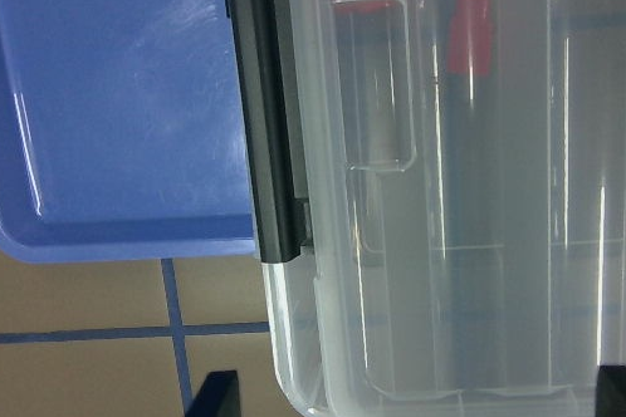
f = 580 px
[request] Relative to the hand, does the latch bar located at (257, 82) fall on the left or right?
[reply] left
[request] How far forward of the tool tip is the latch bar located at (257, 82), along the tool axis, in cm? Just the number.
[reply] 12.3
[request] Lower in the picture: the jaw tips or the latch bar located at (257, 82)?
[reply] the jaw tips
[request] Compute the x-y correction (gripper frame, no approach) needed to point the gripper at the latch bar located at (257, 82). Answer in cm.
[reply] left: 6.6, up: 8.6
